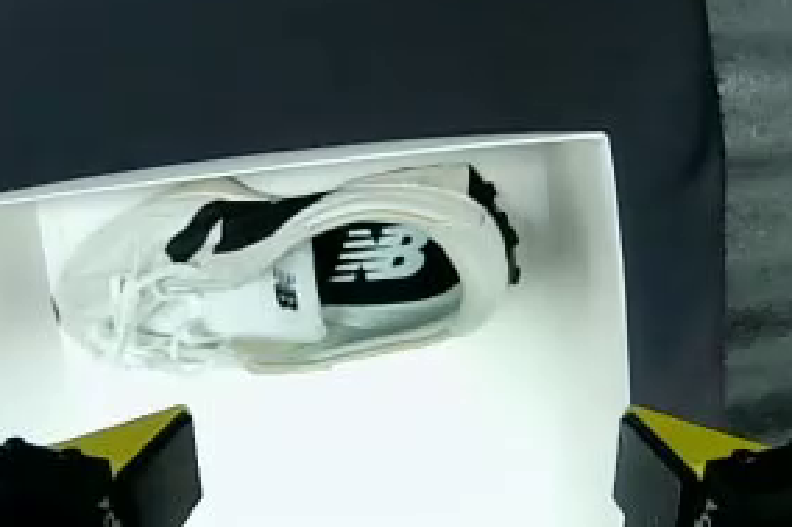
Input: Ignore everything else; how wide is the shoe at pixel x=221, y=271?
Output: 9 centimeters
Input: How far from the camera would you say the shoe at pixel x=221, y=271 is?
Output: 29 centimeters
